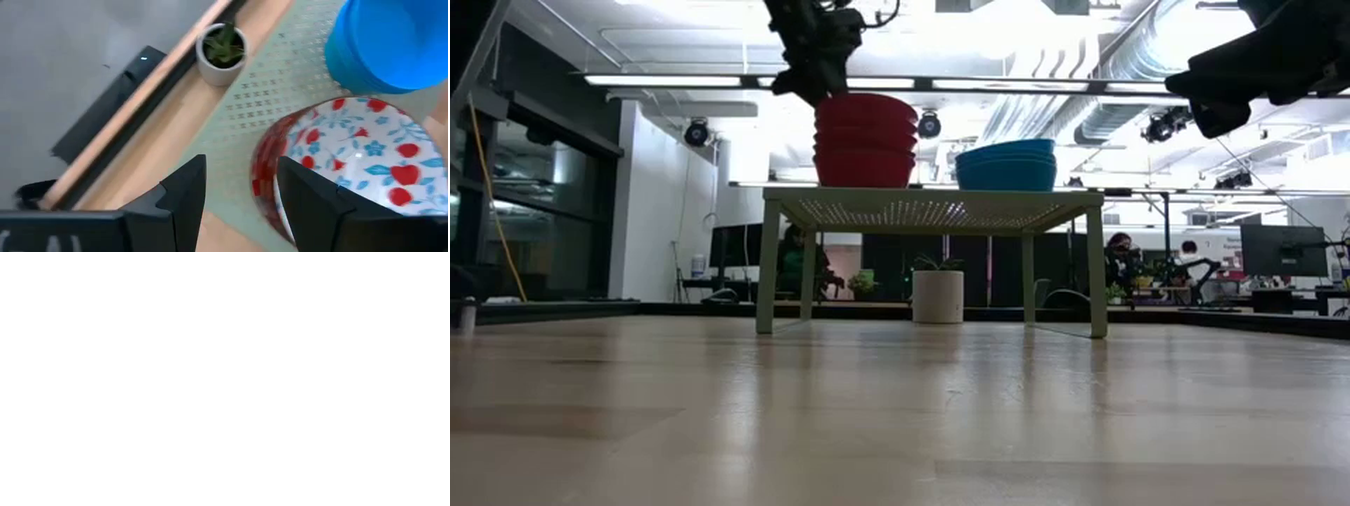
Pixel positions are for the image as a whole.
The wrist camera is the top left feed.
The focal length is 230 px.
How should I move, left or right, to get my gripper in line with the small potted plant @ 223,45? Left.
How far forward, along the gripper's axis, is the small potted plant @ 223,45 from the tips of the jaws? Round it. 0.25 metres.
